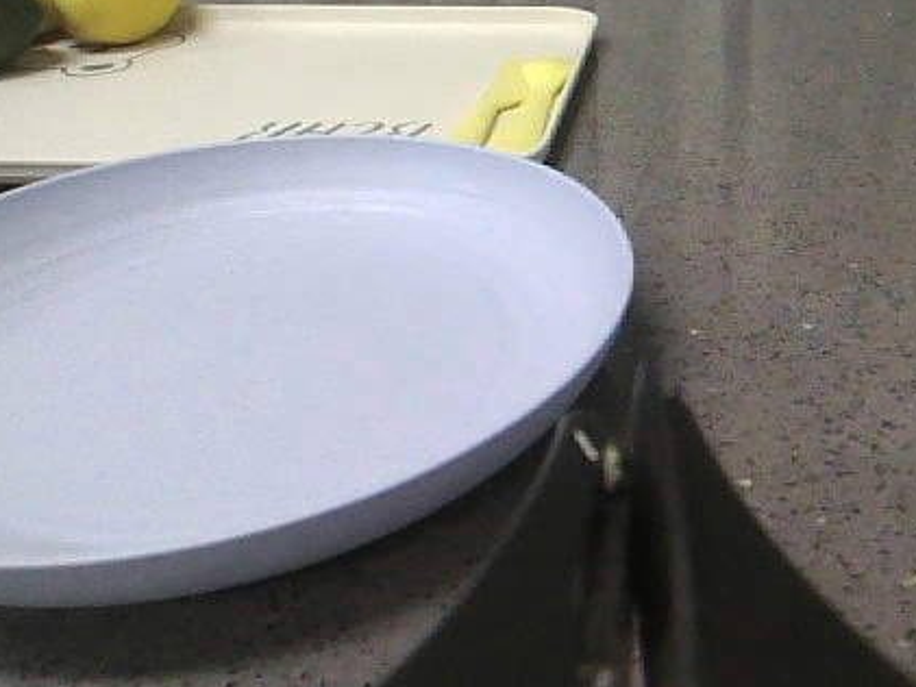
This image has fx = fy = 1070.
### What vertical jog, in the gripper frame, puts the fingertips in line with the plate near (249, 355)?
It's 8 centimetres down.

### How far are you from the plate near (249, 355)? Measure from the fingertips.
Around 23 centimetres to the plate near (249, 355).

